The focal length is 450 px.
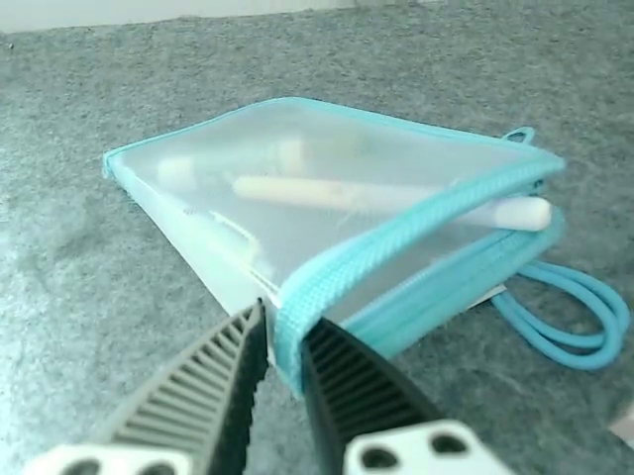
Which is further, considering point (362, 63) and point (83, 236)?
point (362, 63)

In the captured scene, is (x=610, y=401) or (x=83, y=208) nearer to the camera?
(x=610, y=401)

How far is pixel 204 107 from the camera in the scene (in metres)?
0.301

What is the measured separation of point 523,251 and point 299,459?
0.115 meters

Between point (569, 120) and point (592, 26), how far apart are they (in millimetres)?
121

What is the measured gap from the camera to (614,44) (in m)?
0.322

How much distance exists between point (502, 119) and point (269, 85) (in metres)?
0.155

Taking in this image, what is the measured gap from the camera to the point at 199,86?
31.4 centimetres

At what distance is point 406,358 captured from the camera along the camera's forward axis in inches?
7.72

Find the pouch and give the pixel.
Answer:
[318, 178]

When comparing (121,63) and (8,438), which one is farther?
(121,63)

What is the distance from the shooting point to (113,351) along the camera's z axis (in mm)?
200

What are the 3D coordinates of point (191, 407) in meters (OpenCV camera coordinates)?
(-0.024, 0.033, 0.087)

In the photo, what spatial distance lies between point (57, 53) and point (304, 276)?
33.6cm

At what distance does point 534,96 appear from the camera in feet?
0.954

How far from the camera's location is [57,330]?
0.678ft

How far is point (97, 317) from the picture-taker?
0.210 meters

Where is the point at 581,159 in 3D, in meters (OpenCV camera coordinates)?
(0.151, -0.045, 0.256)
